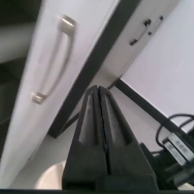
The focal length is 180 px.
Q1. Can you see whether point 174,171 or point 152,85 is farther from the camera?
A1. Point 152,85 is the more distant one.

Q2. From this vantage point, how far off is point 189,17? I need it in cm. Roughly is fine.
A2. Roughly 97 centimetres from the viewpoint.

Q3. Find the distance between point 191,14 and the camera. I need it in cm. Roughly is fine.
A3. 96 centimetres.

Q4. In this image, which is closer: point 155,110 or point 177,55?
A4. Point 177,55 is closest.

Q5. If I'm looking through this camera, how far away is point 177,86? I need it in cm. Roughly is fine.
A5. Point 177,86 sits about 116 centimetres away.

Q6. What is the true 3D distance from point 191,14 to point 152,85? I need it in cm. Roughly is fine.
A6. They're about 46 centimetres apart.

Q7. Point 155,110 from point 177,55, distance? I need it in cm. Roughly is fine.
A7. It's about 41 centimetres.

